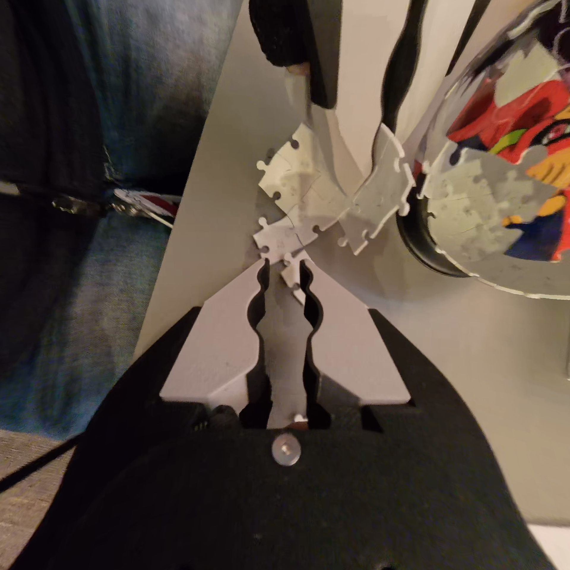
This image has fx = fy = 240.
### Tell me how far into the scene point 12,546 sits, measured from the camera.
797 millimetres

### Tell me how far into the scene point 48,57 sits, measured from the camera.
162 millimetres

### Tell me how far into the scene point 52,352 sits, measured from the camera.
187 millimetres

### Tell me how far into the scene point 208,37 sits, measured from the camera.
231 millimetres

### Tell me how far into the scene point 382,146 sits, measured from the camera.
113 millimetres

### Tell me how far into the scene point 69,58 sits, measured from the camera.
172 millimetres

